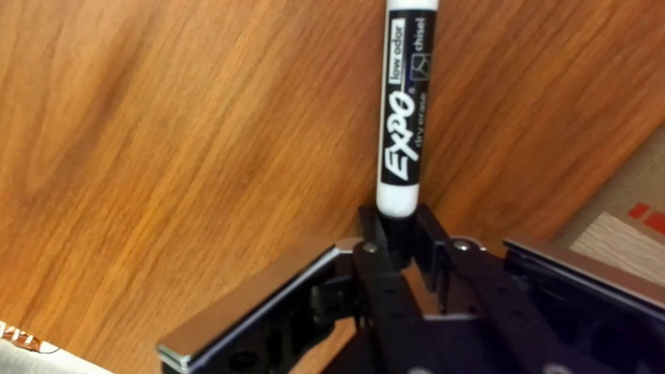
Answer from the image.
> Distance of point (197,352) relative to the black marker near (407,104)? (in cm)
Around 10 centimetres.
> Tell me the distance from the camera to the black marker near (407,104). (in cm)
Around 14 centimetres.
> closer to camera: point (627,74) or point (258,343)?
Point (258,343).
